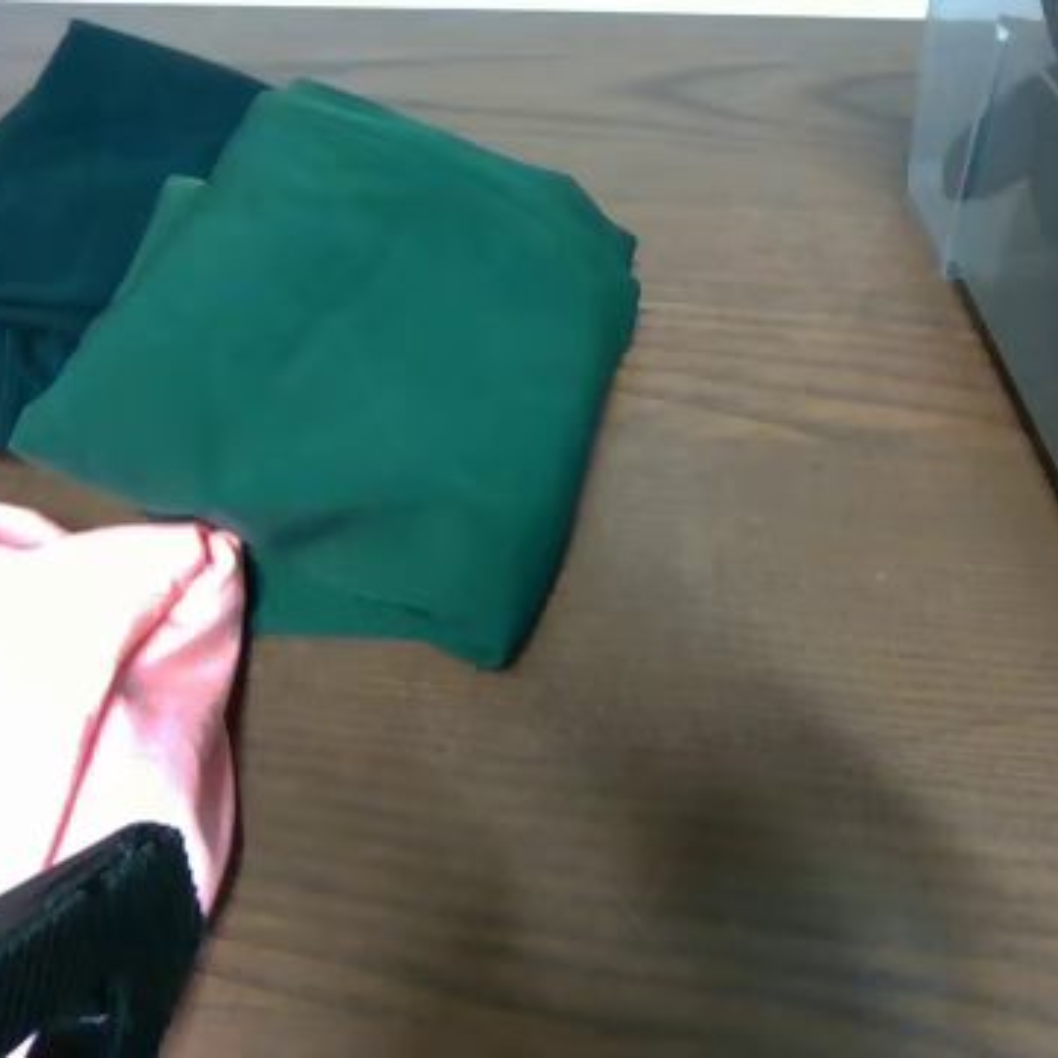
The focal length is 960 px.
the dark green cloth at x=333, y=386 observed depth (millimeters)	238
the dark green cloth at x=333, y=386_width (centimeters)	12.4
